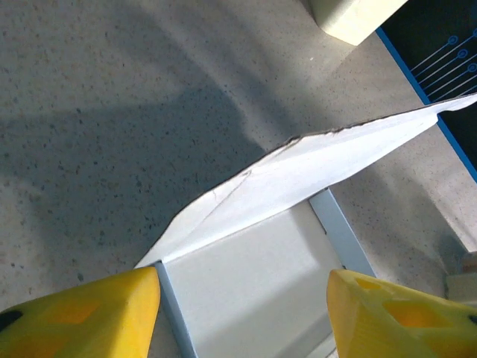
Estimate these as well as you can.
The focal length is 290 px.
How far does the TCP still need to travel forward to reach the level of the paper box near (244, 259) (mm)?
140
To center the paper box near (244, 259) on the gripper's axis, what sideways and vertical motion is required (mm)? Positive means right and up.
(1, -117)
